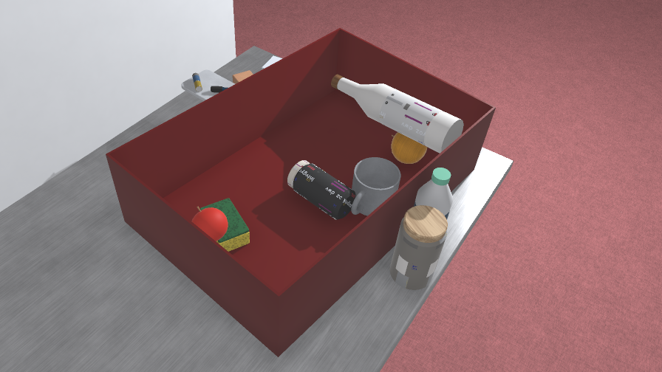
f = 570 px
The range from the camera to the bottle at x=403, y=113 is 111 centimetres.
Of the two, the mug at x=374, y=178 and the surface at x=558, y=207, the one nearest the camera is the mug at x=374, y=178.
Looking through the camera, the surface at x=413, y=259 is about 93 centimetres away.
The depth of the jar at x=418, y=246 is 90 centimetres.
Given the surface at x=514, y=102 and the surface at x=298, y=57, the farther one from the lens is the surface at x=514, y=102.
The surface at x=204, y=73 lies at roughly 124 centimetres from the camera.
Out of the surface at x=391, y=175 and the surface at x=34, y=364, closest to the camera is the surface at x=34, y=364.
